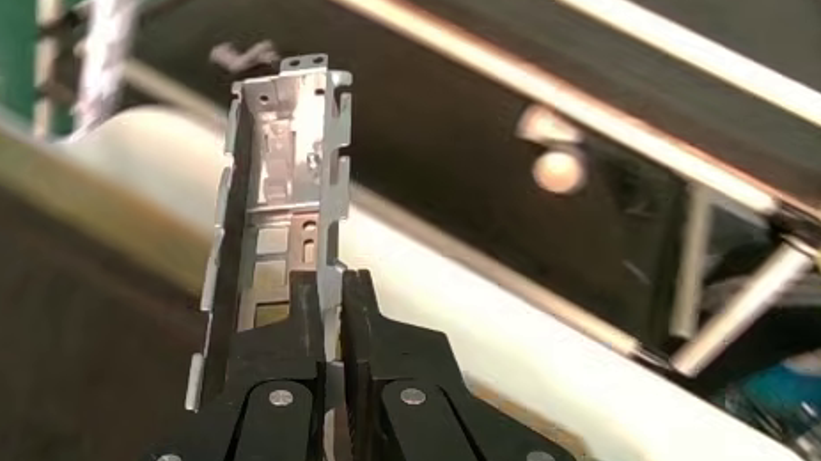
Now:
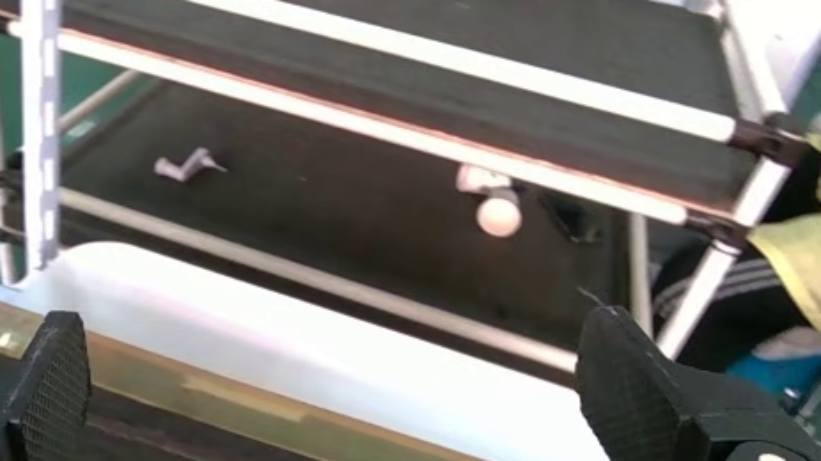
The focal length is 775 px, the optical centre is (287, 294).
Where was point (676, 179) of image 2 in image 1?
[771, 164]
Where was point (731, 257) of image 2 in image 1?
[806, 262]
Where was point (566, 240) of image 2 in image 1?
[620, 210]
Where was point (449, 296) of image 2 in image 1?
[493, 244]
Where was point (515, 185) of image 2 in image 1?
[584, 141]
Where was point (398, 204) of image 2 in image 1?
[456, 139]
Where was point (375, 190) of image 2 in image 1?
[435, 119]
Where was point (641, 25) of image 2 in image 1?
out of view
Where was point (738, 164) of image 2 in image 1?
out of view
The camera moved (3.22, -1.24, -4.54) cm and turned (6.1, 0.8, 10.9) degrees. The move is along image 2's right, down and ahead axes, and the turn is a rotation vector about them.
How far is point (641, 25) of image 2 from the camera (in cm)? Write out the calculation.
Same point in image 1: out of view, so can't triangulate
Depth by eye ~ 128.2 cm
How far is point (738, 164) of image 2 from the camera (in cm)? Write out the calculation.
Same point in image 1: out of view, so can't triangulate
Depth by eye ~ 90.2 cm
